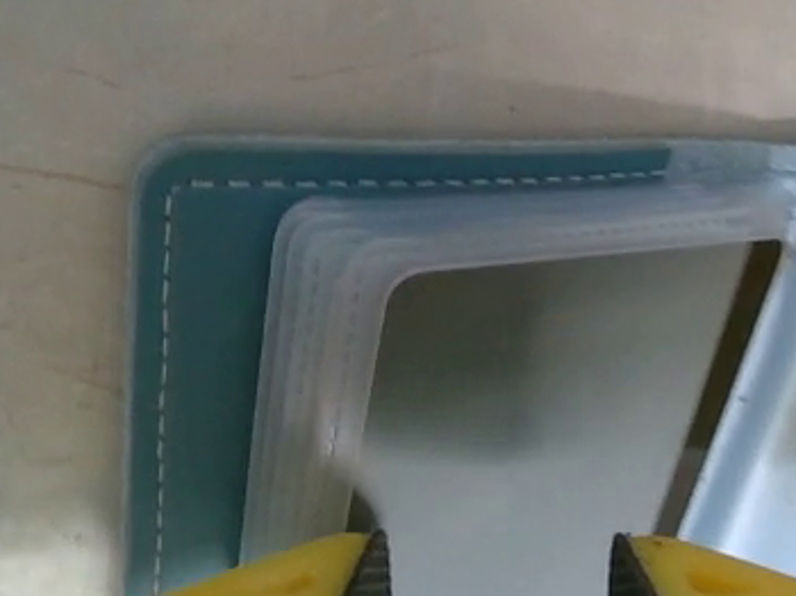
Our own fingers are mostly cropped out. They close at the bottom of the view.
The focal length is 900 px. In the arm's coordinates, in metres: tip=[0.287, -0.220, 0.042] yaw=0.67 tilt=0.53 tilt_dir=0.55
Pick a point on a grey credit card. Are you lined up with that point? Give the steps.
Grey credit card: pixel (531, 447)
Where the gripper would land: (451, 513)
Offset right in the image ≈ 0.010 m
Offset up in the image ≈ 0.005 m
Image right, in the arm's axes = (cos(yaw), sin(yaw)) = (cos(0.67), sin(0.67)) = (0.784, 0.621)
Image up, in the arm's axes = (-sin(yaw), cos(yaw)) = (-0.621, 0.784)
Move = offset right * image right + offset up * image up = 0.010 * (0.784, 0.621) + 0.005 * (-0.621, 0.784) = (0.005, 0.010) m
New position = tip + move = (0.287, -0.220) + (0.005, 0.010) = (0.292, -0.210) m
Length of the move = sqrt(0.005^2 + 0.010^2) = 0.011 m
Lined up (within 0.02 m)? 0.011 < 0.02, so yes
